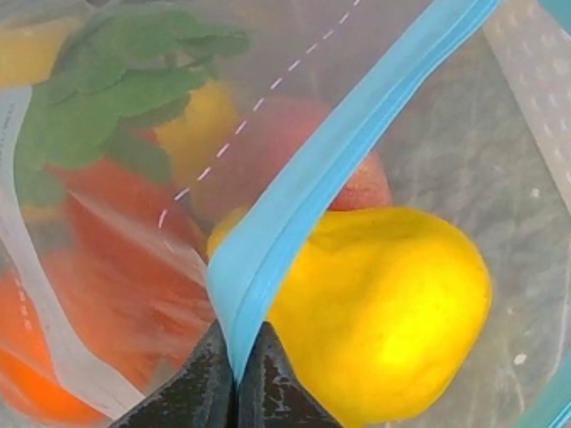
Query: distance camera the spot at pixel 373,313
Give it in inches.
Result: 7.9 in
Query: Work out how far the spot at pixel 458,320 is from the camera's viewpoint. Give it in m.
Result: 0.206 m
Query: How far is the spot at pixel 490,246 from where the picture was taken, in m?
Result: 0.411 m
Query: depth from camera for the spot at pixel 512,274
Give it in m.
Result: 0.414 m
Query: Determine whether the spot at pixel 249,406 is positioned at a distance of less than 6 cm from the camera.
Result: no
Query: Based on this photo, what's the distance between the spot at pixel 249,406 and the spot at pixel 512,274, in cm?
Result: 34.5 cm
